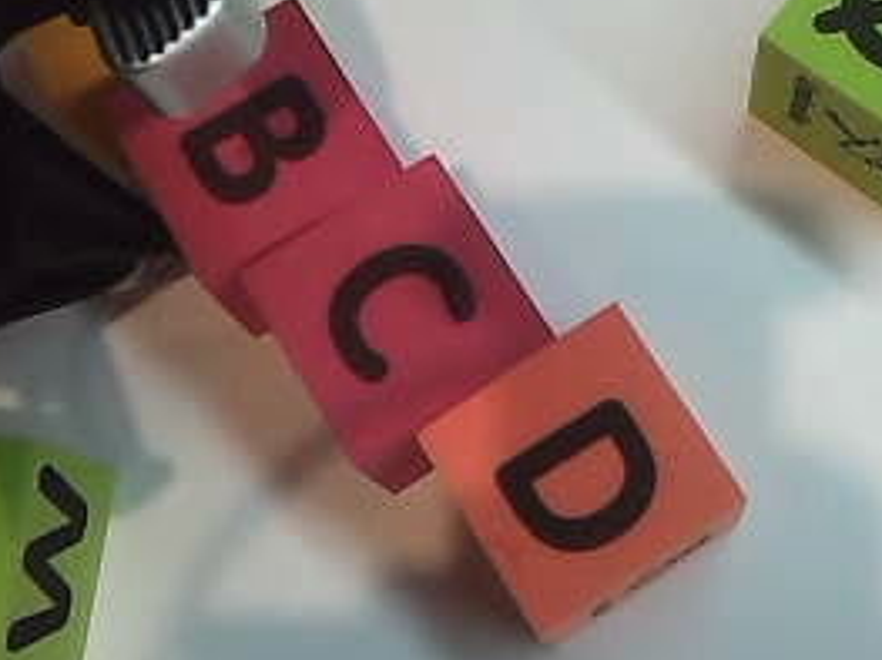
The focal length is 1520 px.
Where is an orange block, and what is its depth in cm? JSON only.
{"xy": [588, 480], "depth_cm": 31.4}
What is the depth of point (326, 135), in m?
0.339
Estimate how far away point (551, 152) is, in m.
0.389
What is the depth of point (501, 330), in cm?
32.5
